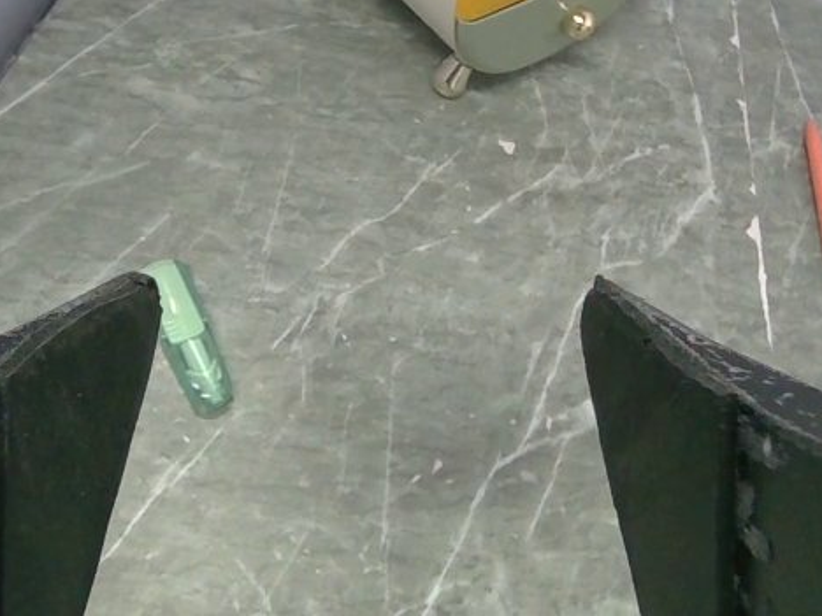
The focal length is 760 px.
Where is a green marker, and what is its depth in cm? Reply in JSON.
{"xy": [190, 348], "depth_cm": 38.7}
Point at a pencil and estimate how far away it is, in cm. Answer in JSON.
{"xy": [821, 186], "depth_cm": 53.9}
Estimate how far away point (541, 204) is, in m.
0.494
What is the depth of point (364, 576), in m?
0.352
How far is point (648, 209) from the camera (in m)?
0.508
